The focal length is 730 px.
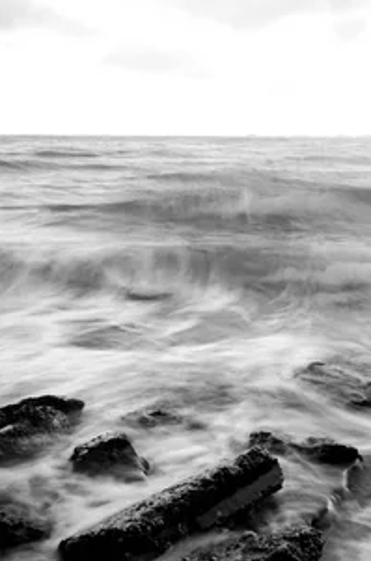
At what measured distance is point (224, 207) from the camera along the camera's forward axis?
16.2 meters

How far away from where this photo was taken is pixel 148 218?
1466 cm

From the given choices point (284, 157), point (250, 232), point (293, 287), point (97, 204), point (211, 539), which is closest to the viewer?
point (211, 539)

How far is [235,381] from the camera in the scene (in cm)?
533

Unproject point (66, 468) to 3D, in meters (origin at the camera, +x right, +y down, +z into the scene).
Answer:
(-0.60, 0.95, 3.69)

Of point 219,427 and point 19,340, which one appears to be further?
point 19,340

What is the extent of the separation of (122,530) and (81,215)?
479 inches

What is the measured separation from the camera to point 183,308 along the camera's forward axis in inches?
319

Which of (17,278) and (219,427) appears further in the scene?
(17,278)

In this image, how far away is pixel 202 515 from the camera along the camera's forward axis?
293 centimetres

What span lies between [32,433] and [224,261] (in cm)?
649

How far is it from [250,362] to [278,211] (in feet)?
32.8

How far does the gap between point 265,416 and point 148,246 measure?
273 inches

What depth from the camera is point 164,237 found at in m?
12.4

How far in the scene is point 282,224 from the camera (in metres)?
14.0

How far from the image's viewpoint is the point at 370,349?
20.8 ft

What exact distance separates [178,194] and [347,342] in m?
11.6

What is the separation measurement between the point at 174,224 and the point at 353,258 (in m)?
4.40

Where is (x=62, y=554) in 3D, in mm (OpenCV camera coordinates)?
(-489, 1089, 2881)

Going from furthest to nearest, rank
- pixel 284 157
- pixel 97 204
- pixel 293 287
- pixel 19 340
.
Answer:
pixel 284 157 → pixel 97 204 → pixel 293 287 → pixel 19 340

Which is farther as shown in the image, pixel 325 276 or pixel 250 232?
pixel 250 232

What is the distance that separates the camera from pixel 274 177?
22.3 meters

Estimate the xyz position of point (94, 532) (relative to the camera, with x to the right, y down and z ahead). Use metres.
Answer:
(-0.35, 0.98, 2.81)
